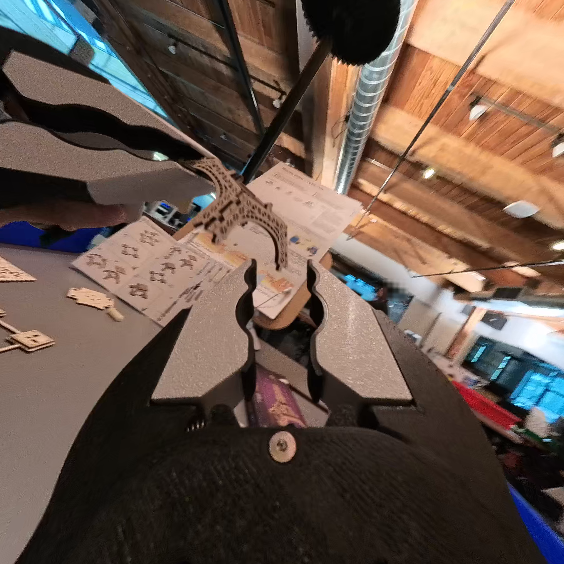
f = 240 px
distance from camera to the spot at pixel (313, 97) (feet) = 8.9
more distant of the spot at pixel (392, 119) / the spot at pixel (190, 390) = spot at pixel (392, 119)
the spot at pixel (502, 278) distance to camera (feet) = 16.2
the spot at pixel (535, 163) depth from viewpoint (feet) = 8.8
the spot at pixel (252, 420) depth from viewpoint (feet) = 1.0
sensor-to-spot at pixel (517, 138) distance (feet) = 8.3
